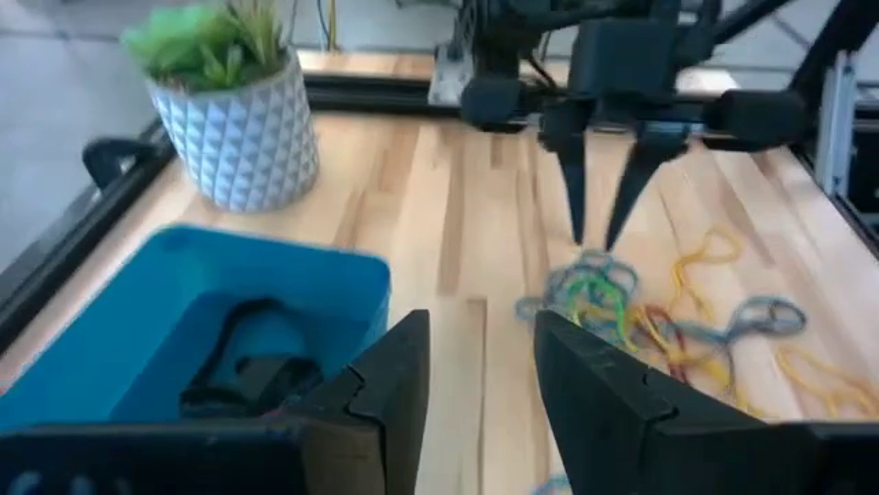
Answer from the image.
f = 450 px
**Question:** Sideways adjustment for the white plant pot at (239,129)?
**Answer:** 7.3 inches to the left.

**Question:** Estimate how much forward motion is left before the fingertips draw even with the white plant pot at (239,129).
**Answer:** 11.5 inches.

